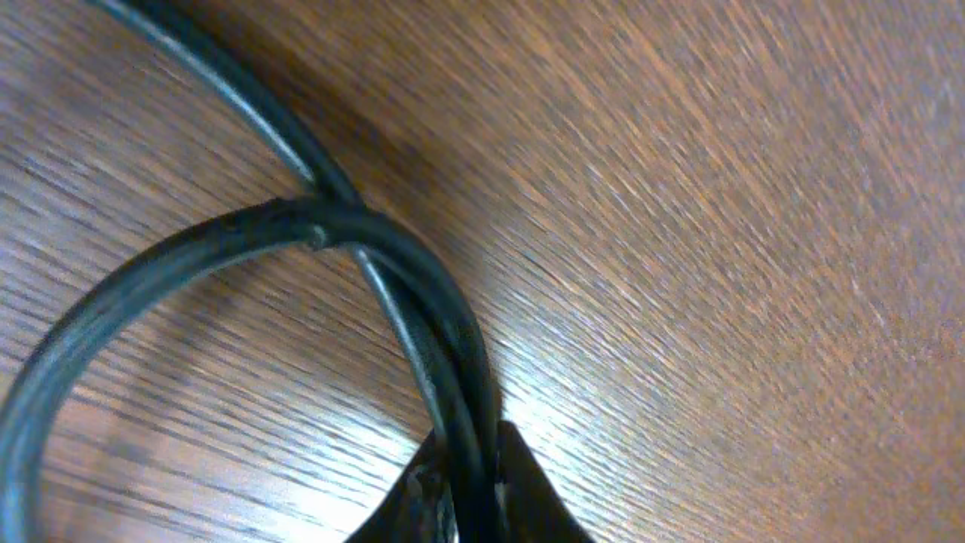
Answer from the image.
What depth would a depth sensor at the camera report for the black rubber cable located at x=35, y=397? 72 millimeters
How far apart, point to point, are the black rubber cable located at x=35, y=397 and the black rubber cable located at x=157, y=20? 58 millimeters
